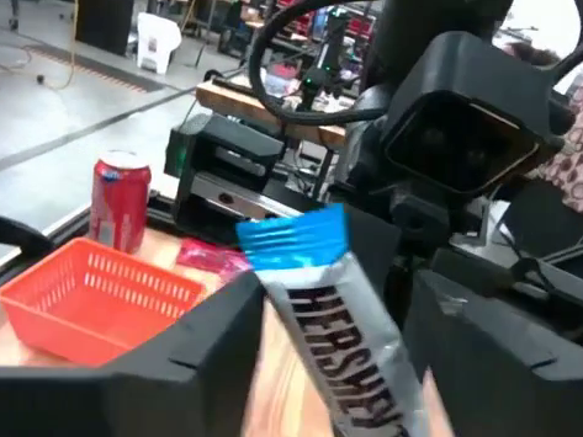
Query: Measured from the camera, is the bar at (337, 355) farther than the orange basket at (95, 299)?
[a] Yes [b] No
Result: [b]
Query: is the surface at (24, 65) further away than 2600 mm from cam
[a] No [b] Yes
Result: [b]
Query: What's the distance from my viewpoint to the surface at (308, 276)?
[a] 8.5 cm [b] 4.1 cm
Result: [a]
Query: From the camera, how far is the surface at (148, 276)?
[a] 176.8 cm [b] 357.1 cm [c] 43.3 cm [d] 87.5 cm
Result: [c]
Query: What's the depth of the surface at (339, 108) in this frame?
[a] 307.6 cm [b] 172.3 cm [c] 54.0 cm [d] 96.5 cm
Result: [b]
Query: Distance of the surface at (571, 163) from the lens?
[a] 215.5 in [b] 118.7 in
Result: [b]
